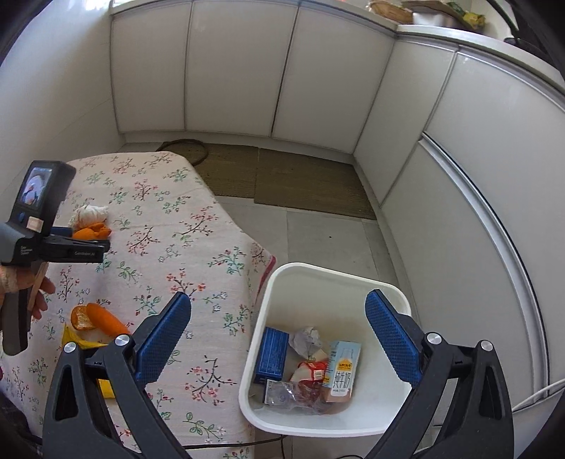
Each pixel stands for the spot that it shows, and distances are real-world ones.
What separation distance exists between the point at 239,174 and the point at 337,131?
1.582 ft

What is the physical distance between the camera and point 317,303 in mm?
349

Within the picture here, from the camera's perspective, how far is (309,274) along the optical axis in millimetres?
300

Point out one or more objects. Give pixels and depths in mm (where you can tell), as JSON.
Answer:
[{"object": "countertop", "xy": [494, 42]}, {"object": "white bin", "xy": [338, 282], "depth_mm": 305}, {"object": "basket", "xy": [388, 11]}]

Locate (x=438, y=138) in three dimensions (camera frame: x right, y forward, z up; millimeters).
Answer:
(430, 424, 254)

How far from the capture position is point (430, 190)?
46.8 centimetres

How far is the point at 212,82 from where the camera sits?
703 mm

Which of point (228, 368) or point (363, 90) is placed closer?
point (228, 368)

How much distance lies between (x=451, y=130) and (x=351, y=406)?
65.3 centimetres

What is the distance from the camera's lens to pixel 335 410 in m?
0.294

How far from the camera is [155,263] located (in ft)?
0.860

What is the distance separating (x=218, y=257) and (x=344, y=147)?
0.896m

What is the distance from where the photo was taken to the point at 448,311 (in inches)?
14.21

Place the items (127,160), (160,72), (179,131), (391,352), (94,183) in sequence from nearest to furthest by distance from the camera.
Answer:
(391,352) < (94,183) < (127,160) < (160,72) < (179,131)

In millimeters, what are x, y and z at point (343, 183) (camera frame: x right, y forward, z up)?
(296, 930, 227)

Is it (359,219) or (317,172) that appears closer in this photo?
(359,219)

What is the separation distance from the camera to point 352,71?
66.2 centimetres

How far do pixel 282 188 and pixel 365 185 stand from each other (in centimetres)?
39.7
